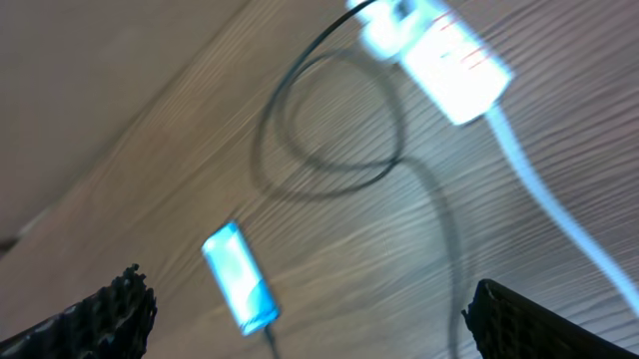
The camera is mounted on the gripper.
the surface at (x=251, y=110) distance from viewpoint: 0.486 meters.
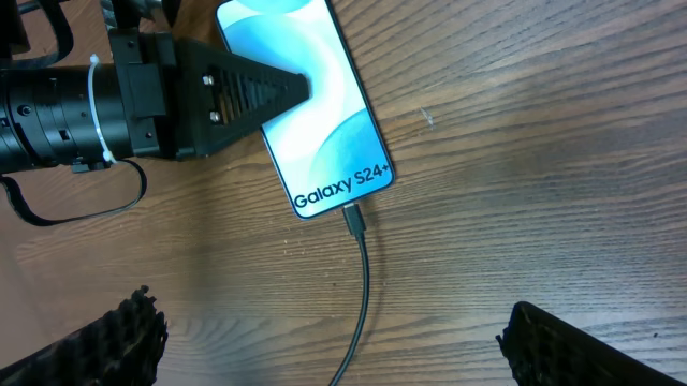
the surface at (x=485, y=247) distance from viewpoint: 0.236 meters.
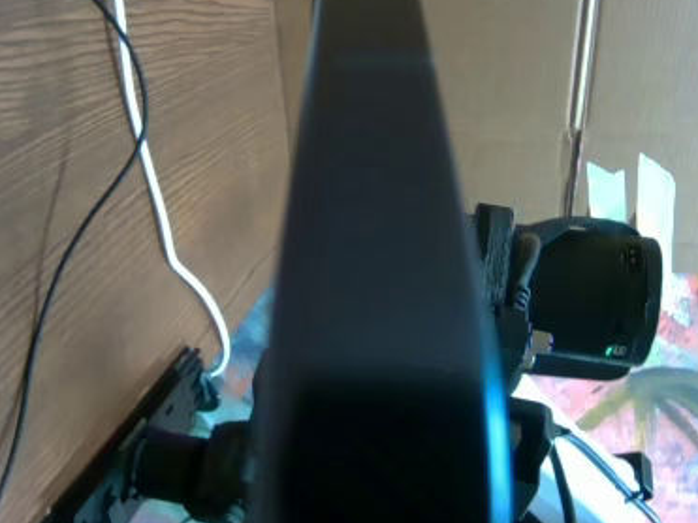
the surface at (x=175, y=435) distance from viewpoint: 0.571 meters.
